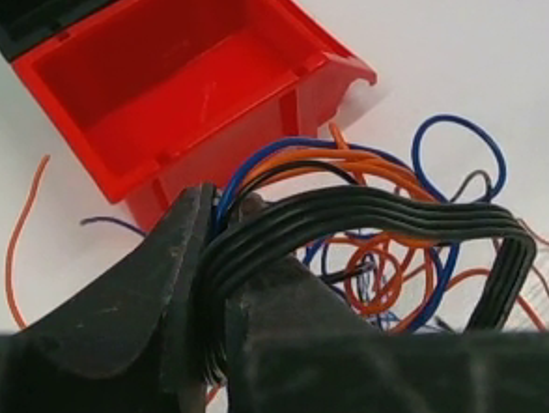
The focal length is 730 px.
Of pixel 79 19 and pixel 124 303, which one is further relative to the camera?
pixel 79 19

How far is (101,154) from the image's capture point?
465 millimetres

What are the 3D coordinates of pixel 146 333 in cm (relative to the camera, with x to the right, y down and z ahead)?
(-1.3, 1.3, 7.7)

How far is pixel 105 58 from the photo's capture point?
44.2 centimetres

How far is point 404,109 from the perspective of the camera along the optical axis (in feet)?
1.536

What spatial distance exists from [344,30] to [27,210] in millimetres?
243

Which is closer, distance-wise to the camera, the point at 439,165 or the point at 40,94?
the point at 40,94

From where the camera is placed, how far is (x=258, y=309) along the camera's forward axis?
87 mm

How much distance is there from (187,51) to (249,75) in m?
0.045

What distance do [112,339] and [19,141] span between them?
0.438 m

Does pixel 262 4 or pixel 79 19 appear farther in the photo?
pixel 262 4

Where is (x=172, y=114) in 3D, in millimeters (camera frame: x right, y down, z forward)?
(-67, -61, 477)

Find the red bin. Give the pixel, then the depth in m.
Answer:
(182, 64), 0.492 m

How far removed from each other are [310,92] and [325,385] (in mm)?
386

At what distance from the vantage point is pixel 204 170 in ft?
1.346

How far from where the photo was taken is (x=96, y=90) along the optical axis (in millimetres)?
458

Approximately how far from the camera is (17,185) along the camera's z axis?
0.465 m

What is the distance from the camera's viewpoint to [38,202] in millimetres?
459
